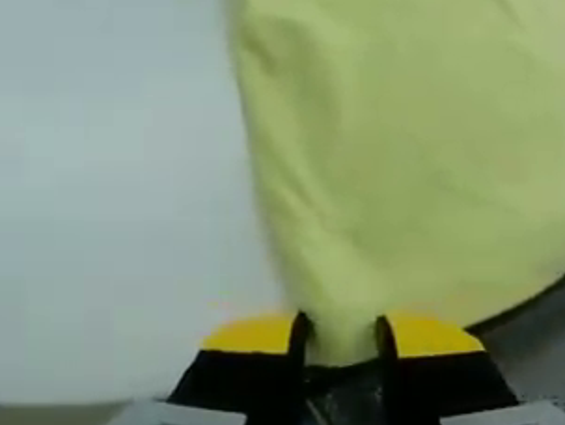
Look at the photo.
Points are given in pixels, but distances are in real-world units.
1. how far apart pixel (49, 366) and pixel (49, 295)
2.4 cm
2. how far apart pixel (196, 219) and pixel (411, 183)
8.1 cm
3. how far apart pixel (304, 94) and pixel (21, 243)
11.9 cm
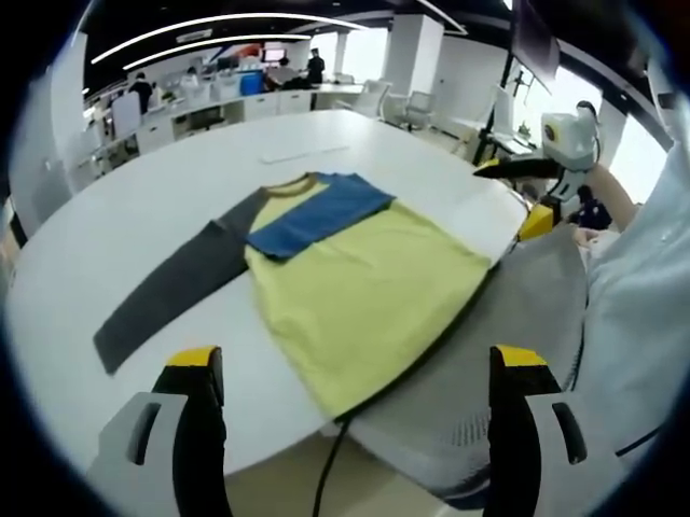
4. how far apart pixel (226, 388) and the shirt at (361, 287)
22.2 cm
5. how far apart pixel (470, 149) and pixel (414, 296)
231.5 cm
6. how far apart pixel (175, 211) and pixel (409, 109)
383.9 cm
